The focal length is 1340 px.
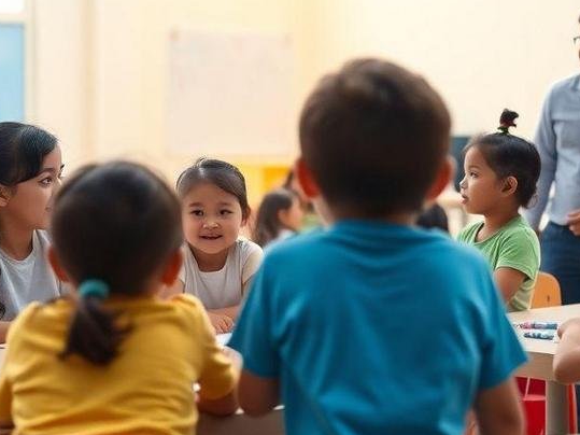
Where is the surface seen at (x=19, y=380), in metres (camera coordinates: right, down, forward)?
(-0.35, 0.21, 1.73)

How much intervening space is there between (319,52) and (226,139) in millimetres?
1168

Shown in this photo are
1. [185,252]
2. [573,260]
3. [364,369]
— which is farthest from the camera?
[573,260]

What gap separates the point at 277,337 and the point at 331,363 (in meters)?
0.09

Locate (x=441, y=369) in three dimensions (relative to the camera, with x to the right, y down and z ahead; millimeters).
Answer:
(178, 178, 1584)

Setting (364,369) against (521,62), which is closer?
(364,369)

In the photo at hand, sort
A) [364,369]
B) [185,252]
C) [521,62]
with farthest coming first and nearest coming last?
[521,62] → [185,252] → [364,369]

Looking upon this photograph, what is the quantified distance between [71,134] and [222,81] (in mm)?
1325

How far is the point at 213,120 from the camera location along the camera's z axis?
10142mm

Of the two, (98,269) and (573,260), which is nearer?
(98,269)

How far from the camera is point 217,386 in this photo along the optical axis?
1860mm

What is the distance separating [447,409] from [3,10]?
321 inches

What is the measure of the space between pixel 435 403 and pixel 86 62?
8289 mm

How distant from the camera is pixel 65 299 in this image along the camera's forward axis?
1750mm

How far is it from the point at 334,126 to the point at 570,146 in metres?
3.26

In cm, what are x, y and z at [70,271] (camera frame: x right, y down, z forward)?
(-29, 7, 177)

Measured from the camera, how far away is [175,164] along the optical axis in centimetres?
999

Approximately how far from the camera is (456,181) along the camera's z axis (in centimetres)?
919

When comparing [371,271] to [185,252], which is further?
[185,252]

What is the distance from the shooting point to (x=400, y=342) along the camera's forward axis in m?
1.58

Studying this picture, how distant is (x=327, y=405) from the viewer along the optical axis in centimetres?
157

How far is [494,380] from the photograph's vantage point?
1.67m

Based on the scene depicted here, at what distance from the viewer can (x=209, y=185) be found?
3018 mm
